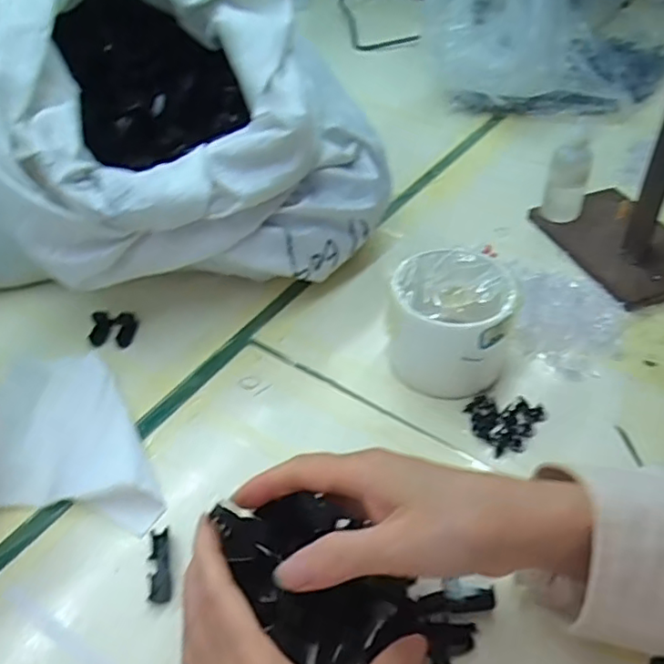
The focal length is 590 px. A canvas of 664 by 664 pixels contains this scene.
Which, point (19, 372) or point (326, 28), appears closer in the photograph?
point (19, 372)

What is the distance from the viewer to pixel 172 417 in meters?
0.427

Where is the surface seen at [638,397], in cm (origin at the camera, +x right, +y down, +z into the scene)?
(21.9, 4.7, 42.3)

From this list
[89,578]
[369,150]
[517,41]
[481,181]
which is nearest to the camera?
[89,578]

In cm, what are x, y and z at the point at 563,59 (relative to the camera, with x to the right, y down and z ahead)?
(28.3, -33.3, 72.1)

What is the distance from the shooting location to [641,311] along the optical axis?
1.567 feet

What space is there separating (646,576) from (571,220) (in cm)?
38.2

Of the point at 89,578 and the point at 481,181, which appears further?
the point at 481,181

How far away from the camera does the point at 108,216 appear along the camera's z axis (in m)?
0.389

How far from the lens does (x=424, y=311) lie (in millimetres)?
387

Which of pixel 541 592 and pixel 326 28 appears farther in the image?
pixel 326 28

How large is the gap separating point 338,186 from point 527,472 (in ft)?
0.862

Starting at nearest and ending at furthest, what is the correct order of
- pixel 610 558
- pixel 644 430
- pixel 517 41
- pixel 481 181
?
pixel 610 558 → pixel 644 430 → pixel 481 181 → pixel 517 41

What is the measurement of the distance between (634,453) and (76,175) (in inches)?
16.08

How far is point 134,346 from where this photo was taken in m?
0.480

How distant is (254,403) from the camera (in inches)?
17.04

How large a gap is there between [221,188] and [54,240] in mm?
117

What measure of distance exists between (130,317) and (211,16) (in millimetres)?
272

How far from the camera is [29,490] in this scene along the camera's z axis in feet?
1.265

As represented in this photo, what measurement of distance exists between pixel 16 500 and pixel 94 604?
0.311 ft

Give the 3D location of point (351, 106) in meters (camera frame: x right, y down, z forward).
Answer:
(0.017, -0.206, 0.539)

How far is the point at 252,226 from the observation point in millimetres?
449

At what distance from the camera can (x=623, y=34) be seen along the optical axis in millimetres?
848
